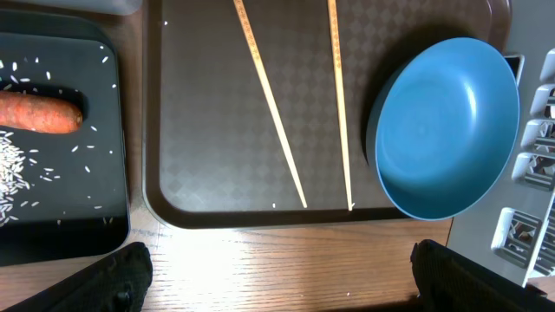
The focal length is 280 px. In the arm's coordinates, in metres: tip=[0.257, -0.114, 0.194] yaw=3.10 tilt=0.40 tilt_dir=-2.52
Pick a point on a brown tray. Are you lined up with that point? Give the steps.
Brown tray: pixel (217, 176)
Where the gripper would land: (214, 149)
Offset right in the picture ≈ 0.002 m
Offset up in the picture ≈ -0.028 m
Picture right, in the arm's axes = (cos(yaw), sin(yaw)) = (cos(3.10), sin(3.10)) = (-0.999, 0.042)
Picture up, in the arm's axes = (-sin(yaw), cos(yaw)) = (-0.042, -0.999)
Move = offset right · picture right + offset up · picture up = 0.002 · (-0.999, 0.042) + (-0.028) · (-0.042, -0.999) = (-0.001, 0.028) m
Goal = tip + move = (0.257, -0.114) + (-0.001, 0.028) = (0.256, -0.086) m
Distance to move = √((-0.001)² + 0.028²) = 0.028 m
Lined up (within 0.02 m)? 0.028 ≥ 0.02, so no
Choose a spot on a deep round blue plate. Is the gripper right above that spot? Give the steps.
Deep round blue plate: pixel (446, 134)
Where the gripper would land: (214, 149)
Offset right in the picture ≈ 0.292 m
Offset up in the picture ≈ 0.006 m
Picture right, in the arm's axes = (cos(yaw), sin(yaw)) = (cos(3.10), sin(3.10)) = (-0.999, 0.042)
Picture up, in the arm's axes = (-sin(yaw), cos(yaw)) = (-0.042, -0.999)
Move = offset right · picture right + offset up · picture up = 0.292 · (-0.999, 0.042) + 0.006 · (-0.042, -0.999) = (-0.292, 0.006) m
Goal = tip + move = (0.257, -0.114) + (-0.292, 0.006) = (-0.035, -0.108) m
Distance to move = √((-0.292)² + 0.006²) = 0.292 m
Lined up (within 0.02 m)? 0.292 ≥ 0.02, so no
